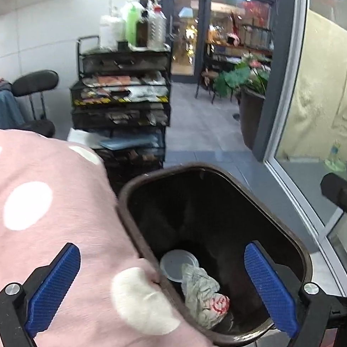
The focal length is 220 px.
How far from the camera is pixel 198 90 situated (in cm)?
378.0

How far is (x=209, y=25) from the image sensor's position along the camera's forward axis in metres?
3.51

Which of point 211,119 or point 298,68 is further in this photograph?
point 211,119

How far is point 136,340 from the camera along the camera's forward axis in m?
0.13

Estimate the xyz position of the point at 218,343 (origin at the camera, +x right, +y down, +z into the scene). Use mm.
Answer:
(48, 169, 166)

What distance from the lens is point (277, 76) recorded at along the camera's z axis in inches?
51.59

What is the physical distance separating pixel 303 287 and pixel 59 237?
0.20 m

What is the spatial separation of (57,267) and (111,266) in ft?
0.37

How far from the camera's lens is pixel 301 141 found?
1.55m

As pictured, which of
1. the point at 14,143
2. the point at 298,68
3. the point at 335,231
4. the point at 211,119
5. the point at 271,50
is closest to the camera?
the point at 14,143

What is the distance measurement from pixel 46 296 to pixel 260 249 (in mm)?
100

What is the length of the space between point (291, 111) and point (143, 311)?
1632mm

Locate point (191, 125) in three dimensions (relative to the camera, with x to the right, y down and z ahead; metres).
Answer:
(0.204, -0.551, 2.447)

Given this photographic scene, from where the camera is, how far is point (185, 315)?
7.54 inches

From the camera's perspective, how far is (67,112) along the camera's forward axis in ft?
4.07

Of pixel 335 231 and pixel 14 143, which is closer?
pixel 14 143

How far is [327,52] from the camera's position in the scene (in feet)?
3.67
